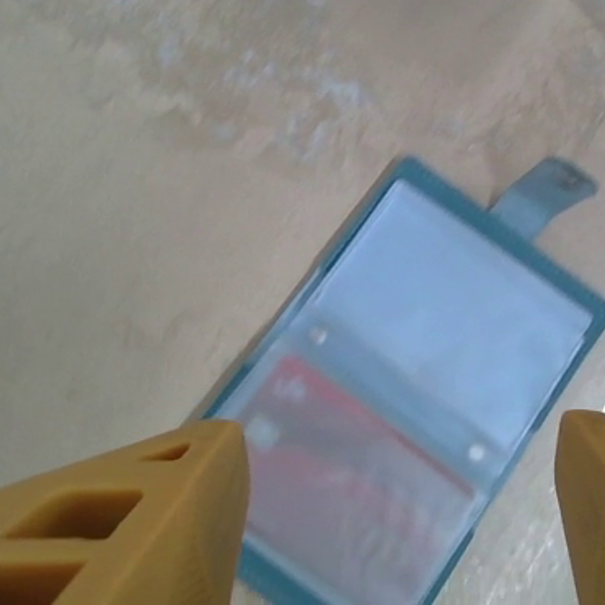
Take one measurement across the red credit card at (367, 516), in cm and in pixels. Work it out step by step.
Real size ≈ 9.0 cm
Edge pixels: (238, 417), (439, 571)
Size in the image = √((439 − 238)² + (571 − 417)²) = 253 px
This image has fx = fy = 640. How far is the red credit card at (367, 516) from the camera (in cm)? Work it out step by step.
Distance = focal length × real size ÷ size in the image = 640 × 9.0 ÷ 253 = 22.8 cm
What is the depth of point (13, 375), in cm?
22.2
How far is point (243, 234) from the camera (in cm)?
24.4
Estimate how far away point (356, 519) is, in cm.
22.6
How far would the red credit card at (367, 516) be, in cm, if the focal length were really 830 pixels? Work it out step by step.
Distance = focal length × real size ÷ size in the image = 830 × 9.0 ÷ 253 = 29.5 cm
